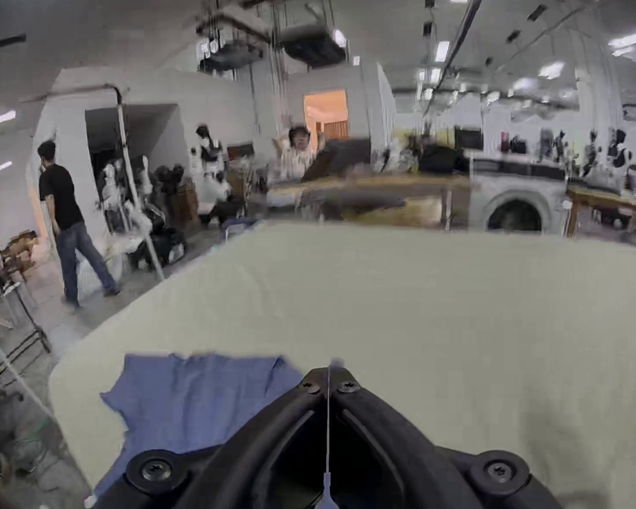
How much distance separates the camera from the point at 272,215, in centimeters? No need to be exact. 399 cm
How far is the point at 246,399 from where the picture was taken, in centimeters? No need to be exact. 31 cm
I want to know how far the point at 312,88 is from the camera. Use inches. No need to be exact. 206 in
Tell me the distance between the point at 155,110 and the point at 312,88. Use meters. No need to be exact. 3.67 m
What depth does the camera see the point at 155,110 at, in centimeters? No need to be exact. 348 cm
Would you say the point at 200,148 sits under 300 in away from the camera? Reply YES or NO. YES
